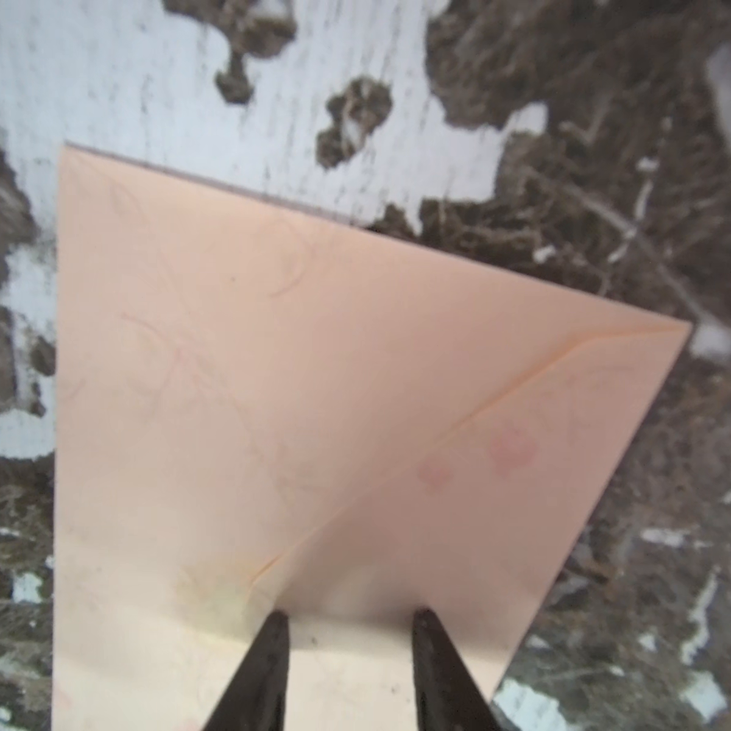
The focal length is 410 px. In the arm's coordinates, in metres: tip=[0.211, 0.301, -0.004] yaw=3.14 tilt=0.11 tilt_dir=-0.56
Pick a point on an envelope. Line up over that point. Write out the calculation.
Envelope: at (349, 417)
Going straight down, the gripper lands at: (343, 600)
Error right in the picture ≈ 0.001 m
Error up in the picture ≈ 0.042 m
Picture right, in the arm's axes = (cos(yaw), sin(yaw)) = (cos(3.14), sin(3.14)) = (-1.000, 0.002)
Picture up, in the arm's axes = (-sin(yaw), cos(yaw)) = (-0.002, -1.000)
Move = error right · picture right + error up · picture up = 0.001 · (-1.000, 0.002) + 0.042 · (-0.002, -1.000) = (-0.001, -0.042) m
Goal = tip + move = (0.211, 0.301) + (-0.001, -0.042) = (0.210, 0.259) m
Distance to move = √((-0.001)² + (-0.042)²) = 0.042 m
Lined up before the move (within 0.02 m)? 0.042 ≥ 0.02, so no
